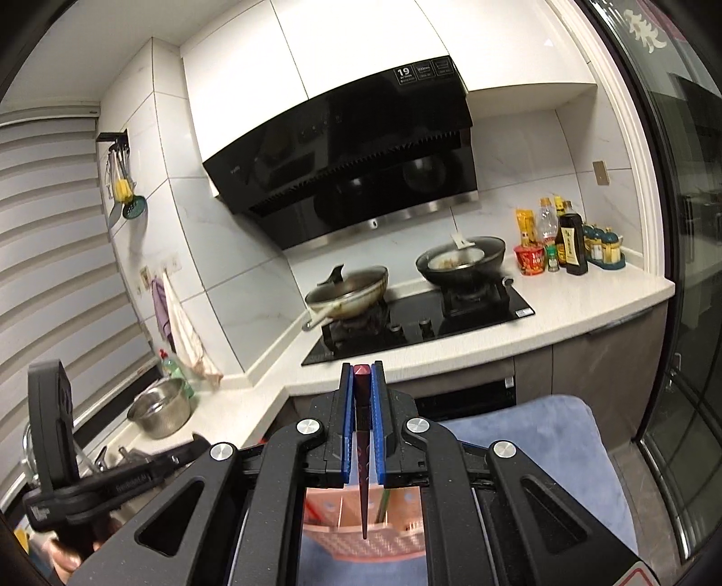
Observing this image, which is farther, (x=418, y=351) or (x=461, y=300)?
(x=461, y=300)

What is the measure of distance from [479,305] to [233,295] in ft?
2.74

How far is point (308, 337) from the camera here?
3.787 ft

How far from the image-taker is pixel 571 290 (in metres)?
0.73

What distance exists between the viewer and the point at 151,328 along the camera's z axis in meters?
0.92

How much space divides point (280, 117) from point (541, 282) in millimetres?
1048

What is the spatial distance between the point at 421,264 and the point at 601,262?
732 millimetres

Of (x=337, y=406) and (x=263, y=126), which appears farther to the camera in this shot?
(x=263, y=126)

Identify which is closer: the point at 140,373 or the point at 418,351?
the point at 418,351

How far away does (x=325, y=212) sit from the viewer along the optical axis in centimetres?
107.9

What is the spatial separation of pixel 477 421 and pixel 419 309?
568 millimetres

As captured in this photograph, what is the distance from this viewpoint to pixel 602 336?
58.1 centimetres

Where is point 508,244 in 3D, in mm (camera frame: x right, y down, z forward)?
(643, -256, 1097)

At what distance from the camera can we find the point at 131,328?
86.4 centimetres

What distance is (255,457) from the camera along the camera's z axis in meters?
0.07

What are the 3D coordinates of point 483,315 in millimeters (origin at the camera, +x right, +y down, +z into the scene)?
(371, 39, 803)

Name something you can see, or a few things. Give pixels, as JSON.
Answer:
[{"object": "pink holder", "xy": [356, 528]}, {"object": "dark red chopstick", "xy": [363, 451]}]

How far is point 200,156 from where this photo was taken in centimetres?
81.7
